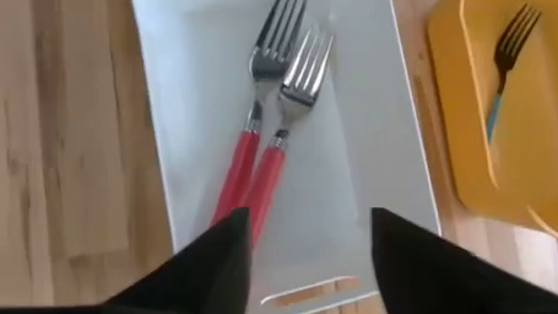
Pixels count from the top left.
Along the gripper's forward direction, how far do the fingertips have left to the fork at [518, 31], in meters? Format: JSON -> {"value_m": 0.258}
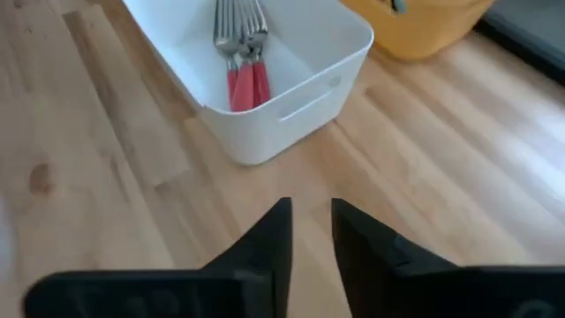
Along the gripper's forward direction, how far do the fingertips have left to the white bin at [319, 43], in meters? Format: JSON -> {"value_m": 0.198}
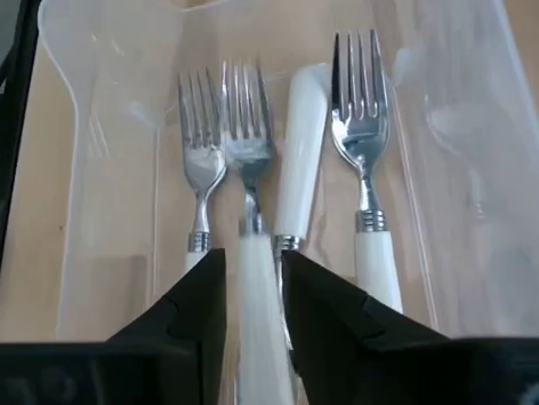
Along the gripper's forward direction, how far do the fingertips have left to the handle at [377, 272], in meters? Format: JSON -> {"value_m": 0.025}
